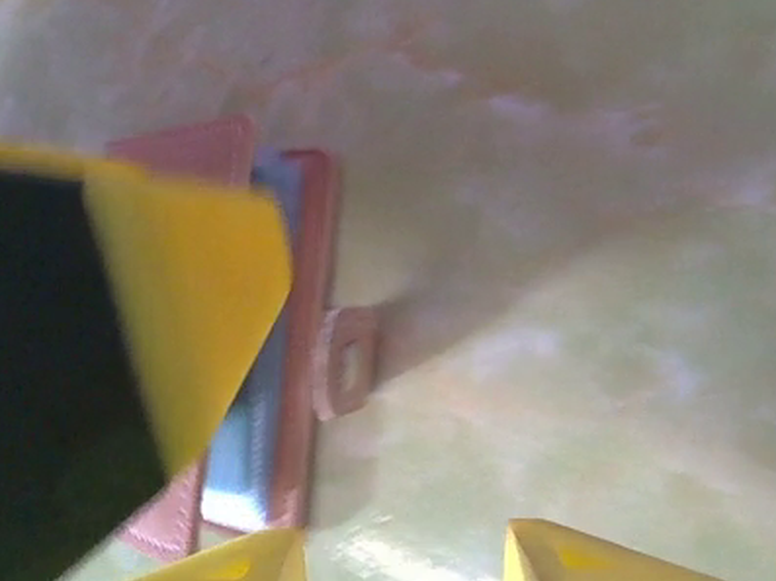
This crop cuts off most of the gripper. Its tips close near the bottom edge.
Q: Do you need to move left to be aligned with the card holder seen at column 307, row 282?
A: Yes.
Q: Looking down the gripper's axis, how far ahead of the tips is the card holder seen at column 307, row 282?
A: Roughly 10.7 cm.
